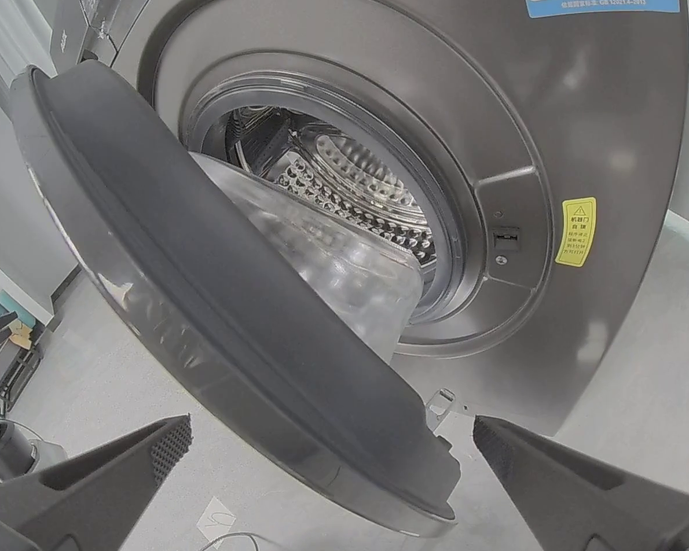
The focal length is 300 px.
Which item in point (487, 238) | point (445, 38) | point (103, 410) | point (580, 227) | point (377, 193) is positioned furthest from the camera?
point (103, 410)

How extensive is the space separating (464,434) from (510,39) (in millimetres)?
593

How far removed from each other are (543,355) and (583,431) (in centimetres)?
35.0

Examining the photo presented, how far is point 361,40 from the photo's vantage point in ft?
0.42

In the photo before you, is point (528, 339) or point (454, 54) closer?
point (454, 54)

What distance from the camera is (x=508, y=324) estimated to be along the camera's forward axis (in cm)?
24.6

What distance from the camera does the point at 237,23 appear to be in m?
0.14

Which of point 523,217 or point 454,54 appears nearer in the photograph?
point 454,54

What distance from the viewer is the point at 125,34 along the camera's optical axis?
169 millimetres

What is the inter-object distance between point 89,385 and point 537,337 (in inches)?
67.19

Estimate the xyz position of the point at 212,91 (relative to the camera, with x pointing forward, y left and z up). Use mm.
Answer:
(201, 103, 146)

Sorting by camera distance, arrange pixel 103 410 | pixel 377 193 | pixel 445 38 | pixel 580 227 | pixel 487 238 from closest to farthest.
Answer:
pixel 445 38 → pixel 580 227 → pixel 487 238 → pixel 377 193 → pixel 103 410

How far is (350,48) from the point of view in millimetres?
136

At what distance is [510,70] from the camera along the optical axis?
0.11 metres

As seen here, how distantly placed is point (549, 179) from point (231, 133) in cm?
32.0

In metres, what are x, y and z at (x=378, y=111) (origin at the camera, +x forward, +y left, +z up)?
(0.164, -0.021, 0.097)

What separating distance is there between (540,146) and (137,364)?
1416 millimetres

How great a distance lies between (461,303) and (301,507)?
551mm

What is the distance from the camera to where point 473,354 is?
1.012 ft

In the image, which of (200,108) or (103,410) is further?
(103,410)

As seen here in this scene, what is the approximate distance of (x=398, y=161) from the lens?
0.592 ft

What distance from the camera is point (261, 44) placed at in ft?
0.51

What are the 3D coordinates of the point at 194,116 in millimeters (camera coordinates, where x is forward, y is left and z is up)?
(231, 133, 143)
